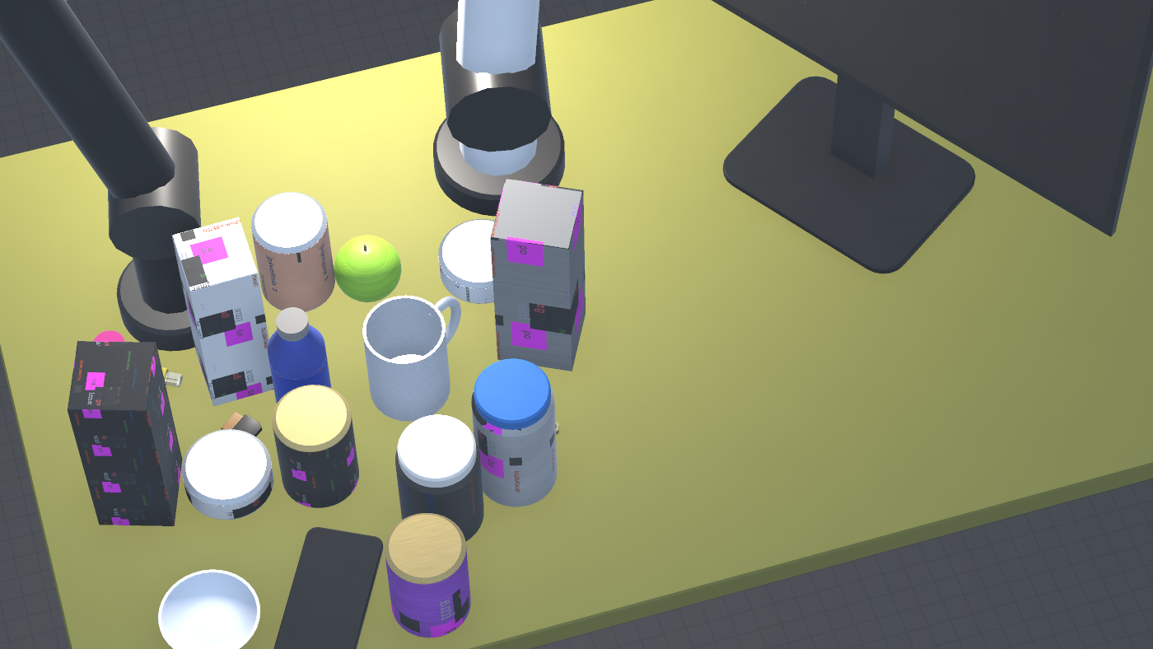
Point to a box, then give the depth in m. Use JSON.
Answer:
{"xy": [125, 432], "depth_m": 2.772}

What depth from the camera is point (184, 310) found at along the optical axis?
3.007 metres

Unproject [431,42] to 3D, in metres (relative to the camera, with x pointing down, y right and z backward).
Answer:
(-0.391, -0.201, -4.238)

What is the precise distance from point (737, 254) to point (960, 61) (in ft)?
1.118

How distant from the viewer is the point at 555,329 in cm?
294.6

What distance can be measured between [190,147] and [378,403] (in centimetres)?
30.8

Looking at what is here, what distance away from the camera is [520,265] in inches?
112.98

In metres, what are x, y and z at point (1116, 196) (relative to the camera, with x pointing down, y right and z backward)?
(-0.119, 0.503, -2.851)

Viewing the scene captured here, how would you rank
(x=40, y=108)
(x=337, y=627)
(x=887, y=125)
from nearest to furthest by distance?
(x=337, y=627), (x=887, y=125), (x=40, y=108)

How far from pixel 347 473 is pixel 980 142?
0.683 metres

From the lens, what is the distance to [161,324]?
9.836 ft

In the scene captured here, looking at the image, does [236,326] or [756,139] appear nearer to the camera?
[236,326]

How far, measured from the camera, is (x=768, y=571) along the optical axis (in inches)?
113.34

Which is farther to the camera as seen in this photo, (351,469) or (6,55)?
(6,55)

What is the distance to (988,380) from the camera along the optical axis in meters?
2.991

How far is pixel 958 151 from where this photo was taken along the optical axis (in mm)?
3150

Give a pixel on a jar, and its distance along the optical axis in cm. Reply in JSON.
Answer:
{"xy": [441, 472], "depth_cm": 279.4}

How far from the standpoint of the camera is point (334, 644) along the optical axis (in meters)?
2.826

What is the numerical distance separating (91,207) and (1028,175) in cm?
95.0
